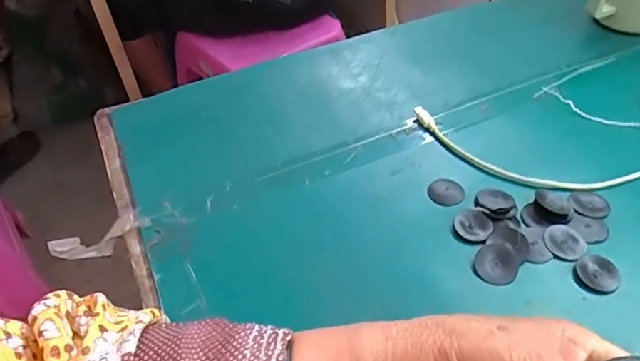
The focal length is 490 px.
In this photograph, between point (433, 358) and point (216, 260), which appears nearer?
point (433, 358)

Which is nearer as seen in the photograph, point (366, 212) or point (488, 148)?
point (366, 212)

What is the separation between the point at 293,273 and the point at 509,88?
0.941 feet

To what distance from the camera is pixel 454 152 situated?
416 millimetres

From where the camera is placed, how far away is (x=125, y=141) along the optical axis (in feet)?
1.402

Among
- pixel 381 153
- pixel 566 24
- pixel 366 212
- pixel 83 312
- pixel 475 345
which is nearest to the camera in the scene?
pixel 475 345

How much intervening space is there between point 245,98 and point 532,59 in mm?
305

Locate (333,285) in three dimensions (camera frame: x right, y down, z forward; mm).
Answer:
(10, 76, 354)

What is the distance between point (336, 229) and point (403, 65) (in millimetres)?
215

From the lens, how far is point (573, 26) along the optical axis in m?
0.578

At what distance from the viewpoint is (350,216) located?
0.376 metres

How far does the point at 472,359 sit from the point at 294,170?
225 mm

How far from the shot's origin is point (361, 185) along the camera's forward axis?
0.390m

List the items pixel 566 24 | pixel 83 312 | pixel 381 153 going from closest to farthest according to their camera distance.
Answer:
pixel 83 312 → pixel 381 153 → pixel 566 24

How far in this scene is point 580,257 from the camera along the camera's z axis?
1.103ft

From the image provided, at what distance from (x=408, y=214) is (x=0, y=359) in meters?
0.266

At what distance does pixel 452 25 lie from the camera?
1.771ft

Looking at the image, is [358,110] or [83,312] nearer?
[83,312]

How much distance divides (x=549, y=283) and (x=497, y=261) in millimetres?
35

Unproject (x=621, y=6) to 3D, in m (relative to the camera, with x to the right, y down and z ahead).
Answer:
(0.333, -0.191, 0.539)

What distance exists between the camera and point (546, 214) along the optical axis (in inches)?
14.38

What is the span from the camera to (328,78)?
482mm

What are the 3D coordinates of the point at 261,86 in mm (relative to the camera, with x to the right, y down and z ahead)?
(-55, -88, 457)
